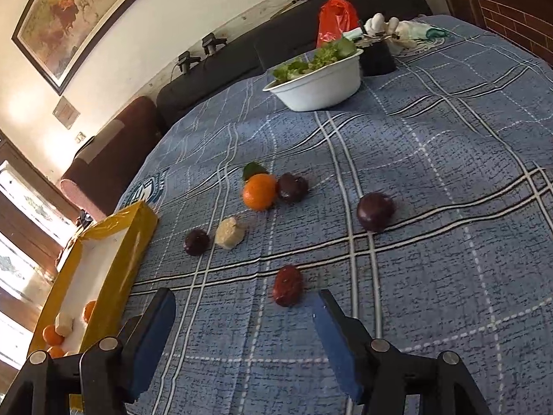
The red date stays put; if you carried the tray at pixel column 132, row 237 there, would you move it right or left across the image? Right.
In this wrist-camera shot, is the pale cube at pixel column 229, row 232 to the right or the left of the red bag at pixel column 335, row 18? Left.
Is the measured width of the red date above 0.01 m? Write 1 for yes and 0 for no. 1
To reach the red bag at pixel column 335, row 18, which vertical direction in the picture must the pale cube at pixel column 229, row 232 travel? Up.
Would getting the red date to the red bag at pixel column 335, row 18 involve moving it closer to the camera or farther from the camera? Farther.
